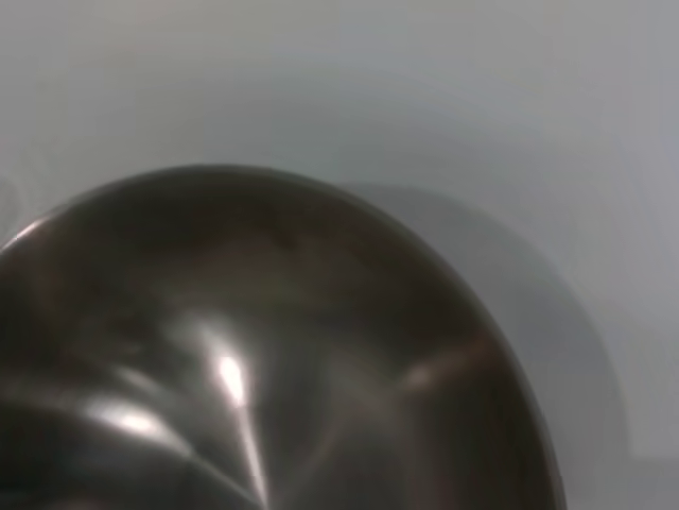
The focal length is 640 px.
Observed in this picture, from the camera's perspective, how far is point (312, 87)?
0.324 metres

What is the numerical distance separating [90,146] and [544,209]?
0.233 metres

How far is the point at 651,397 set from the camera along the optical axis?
26.5 centimetres

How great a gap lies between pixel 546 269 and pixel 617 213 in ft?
0.130

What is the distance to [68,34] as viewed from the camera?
0.357 metres

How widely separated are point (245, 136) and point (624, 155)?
7.07 inches

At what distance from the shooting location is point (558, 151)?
297 millimetres

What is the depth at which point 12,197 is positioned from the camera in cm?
34.5

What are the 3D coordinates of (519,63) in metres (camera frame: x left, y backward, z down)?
(-0.082, -0.307, -0.092)

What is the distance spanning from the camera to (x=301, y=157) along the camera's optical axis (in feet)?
1.043

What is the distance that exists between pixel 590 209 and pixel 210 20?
0.216 m

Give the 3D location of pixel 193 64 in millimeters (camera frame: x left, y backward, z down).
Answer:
(80, -339, -101)

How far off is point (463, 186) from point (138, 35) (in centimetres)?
19.3

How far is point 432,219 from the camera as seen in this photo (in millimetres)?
300

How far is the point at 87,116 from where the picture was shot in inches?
13.55

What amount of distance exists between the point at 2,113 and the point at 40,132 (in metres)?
0.026

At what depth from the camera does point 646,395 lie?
265 millimetres

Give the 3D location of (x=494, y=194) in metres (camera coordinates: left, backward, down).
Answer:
(-0.069, -0.299, -0.029)
